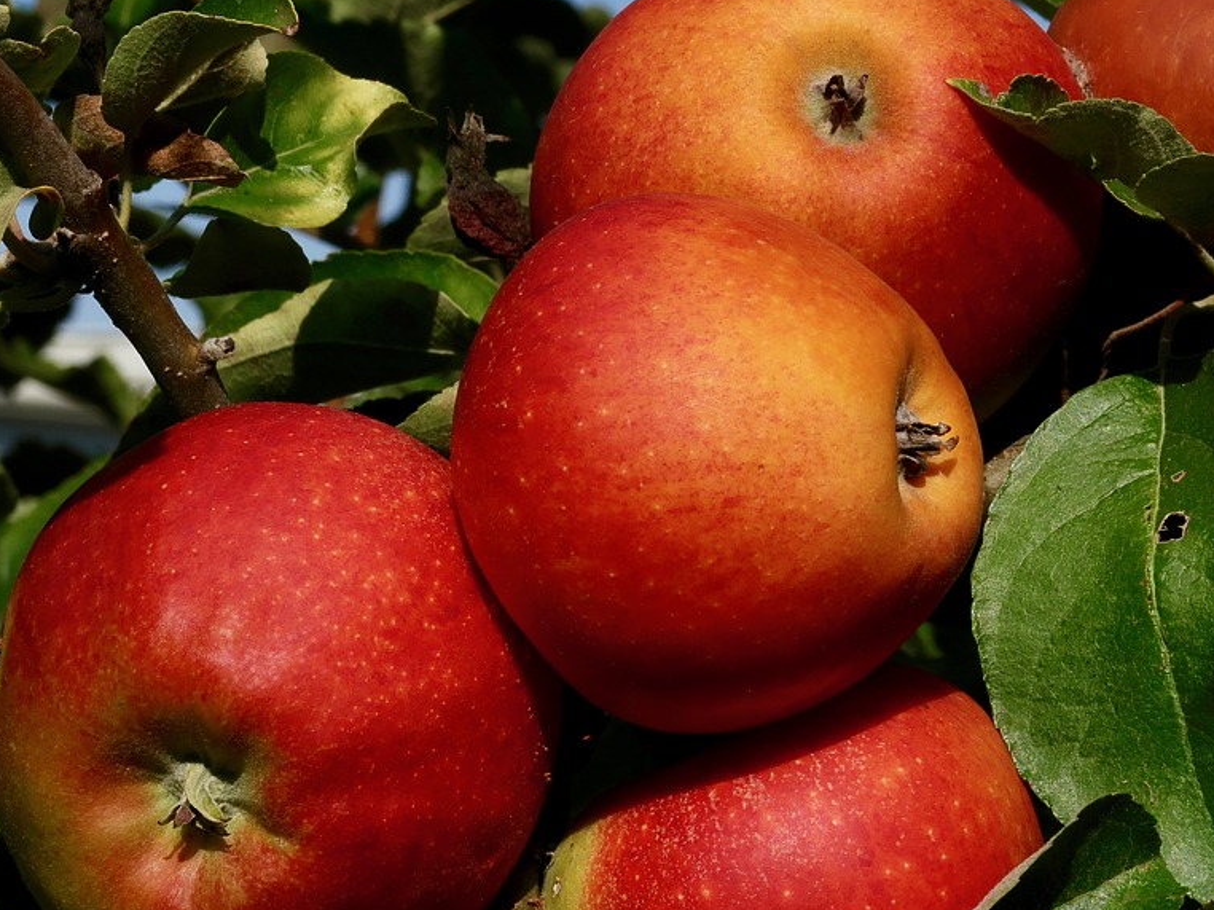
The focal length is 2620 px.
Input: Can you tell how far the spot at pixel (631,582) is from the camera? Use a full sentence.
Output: The range from the camera to the spot at pixel (631,582) is 0.322 metres.
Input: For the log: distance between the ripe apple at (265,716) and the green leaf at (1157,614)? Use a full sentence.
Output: A string stretched from the ripe apple at (265,716) to the green leaf at (1157,614) would measure 0.115 metres.
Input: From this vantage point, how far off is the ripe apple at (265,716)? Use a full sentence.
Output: Seen from the camera, the ripe apple at (265,716) lies at a depth of 0.326 metres.
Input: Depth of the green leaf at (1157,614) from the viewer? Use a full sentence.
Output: The camera is separated from the green leaf at (1157,614) by 0.339 metres.
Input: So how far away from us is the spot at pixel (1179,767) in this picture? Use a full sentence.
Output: The range from the camera to the spot at pixel (1179,767) is 0.329 metres.
